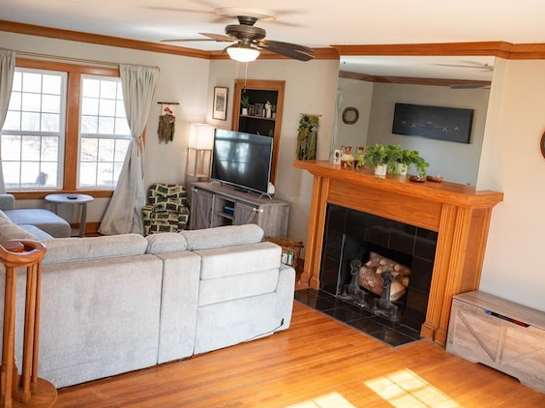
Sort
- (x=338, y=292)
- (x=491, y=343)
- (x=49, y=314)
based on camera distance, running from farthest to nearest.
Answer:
(x=338, y=292) → (x=491, y=343) → (x=49, y=314)

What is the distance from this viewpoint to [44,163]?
23.6ft

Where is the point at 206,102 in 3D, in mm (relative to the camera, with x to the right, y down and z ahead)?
(-911, -1399, 8270)

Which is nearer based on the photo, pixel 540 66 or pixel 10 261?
pixel 10 261

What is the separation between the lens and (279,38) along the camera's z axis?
567cm

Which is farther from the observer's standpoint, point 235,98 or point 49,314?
point 235,98

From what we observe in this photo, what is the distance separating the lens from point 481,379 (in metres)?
4.45

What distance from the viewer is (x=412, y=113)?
5.38 metres

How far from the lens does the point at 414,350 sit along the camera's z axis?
486 cm

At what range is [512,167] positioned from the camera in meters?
4.87

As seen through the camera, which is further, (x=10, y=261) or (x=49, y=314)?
(x=49, y=314)

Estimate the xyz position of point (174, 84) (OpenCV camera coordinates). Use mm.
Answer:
(-1295, -1583, 7909)

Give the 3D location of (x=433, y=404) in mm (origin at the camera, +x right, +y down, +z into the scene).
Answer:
(1067, 1335, 3993)

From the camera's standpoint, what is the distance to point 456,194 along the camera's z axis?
468 centimetres

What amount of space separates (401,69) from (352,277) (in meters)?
2.07

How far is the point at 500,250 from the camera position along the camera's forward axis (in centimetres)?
498

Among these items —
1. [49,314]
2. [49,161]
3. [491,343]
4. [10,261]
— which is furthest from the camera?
[49,161]

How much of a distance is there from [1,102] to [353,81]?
12.7ft

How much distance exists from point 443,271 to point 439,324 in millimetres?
461

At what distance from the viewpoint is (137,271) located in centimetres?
385

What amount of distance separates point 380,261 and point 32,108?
4388 mm

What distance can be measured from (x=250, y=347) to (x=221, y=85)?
4.40 meters

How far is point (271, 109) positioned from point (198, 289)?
360cm
